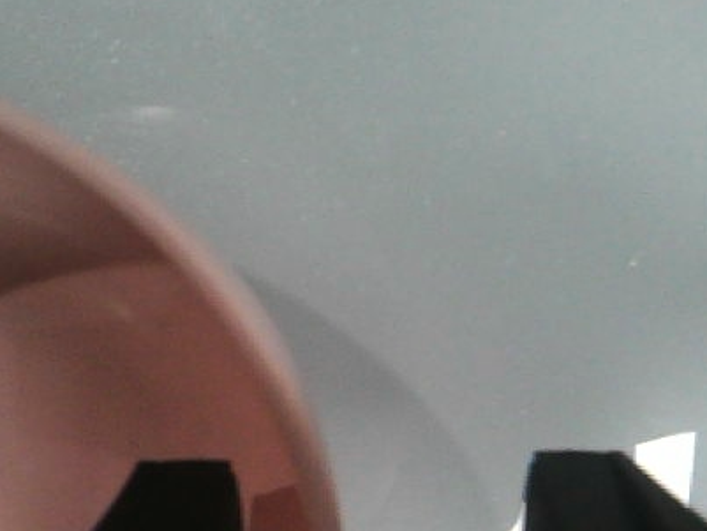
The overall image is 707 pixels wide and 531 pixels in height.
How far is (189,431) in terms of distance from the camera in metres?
0.151

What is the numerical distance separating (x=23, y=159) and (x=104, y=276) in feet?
0.077

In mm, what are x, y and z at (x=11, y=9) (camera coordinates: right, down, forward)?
(-59, -44, 153)

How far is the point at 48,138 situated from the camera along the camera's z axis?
14.9cm

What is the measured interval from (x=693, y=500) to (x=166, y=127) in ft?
0.377

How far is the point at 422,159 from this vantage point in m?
0.152

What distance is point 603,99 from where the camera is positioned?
148 mm

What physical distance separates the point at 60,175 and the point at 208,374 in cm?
4.1

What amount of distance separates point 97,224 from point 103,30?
0.035 m

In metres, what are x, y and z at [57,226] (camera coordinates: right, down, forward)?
(-0.049, -0.006, 0.144)

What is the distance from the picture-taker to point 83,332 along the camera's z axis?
0.490 feet

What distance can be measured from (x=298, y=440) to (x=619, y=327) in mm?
60

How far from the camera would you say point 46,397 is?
0.499 ft

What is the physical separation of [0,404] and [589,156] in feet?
0.365

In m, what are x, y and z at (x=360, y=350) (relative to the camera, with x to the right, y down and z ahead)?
(0.001, 0.015, 0.157)

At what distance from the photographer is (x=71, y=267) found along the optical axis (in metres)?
0.148

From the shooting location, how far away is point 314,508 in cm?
16.1

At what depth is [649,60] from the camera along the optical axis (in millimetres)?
147
